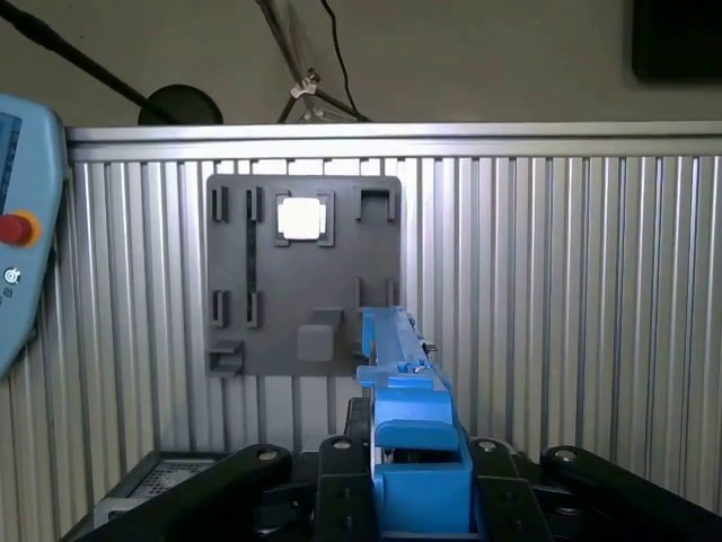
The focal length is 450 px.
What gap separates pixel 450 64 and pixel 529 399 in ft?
3.562

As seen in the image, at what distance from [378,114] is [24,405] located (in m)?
1.085

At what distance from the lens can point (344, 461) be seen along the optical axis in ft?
0.348

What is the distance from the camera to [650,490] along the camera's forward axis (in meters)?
0.096

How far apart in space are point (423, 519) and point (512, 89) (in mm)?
1392

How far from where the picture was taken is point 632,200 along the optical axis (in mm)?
486

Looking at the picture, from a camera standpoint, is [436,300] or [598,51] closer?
[436,300]

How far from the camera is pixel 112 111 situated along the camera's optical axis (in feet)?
4.218

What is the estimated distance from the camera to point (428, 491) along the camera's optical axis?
3.92 inches

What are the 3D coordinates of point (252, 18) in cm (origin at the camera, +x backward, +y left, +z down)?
(-127.0, 31.1, -74.1)

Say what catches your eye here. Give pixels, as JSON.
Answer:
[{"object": "grey fixture plate", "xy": [339, 338]}]

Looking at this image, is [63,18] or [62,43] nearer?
[62,43]

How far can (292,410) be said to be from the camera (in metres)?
0.493

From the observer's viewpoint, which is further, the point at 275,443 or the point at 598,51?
the point at 598,51

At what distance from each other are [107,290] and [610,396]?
1.858ft

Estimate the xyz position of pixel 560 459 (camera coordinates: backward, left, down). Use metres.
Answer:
(-0.113, -0.051, 0.046)

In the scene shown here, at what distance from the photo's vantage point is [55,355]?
19.12 inches

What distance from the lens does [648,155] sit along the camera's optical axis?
1.581ft
